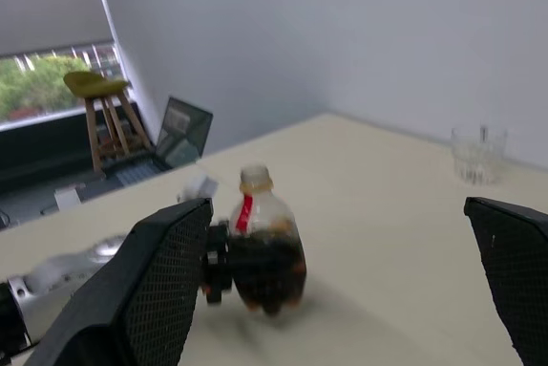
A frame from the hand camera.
the dark brown cola-like liquid located at (270, 276) physical width - 0.066 meters
the dark brown cola-like liquid located at (270, 276) camera range - 0.333 meters
the bottle located at (263, 231) z distance from camera - 0.329 meters
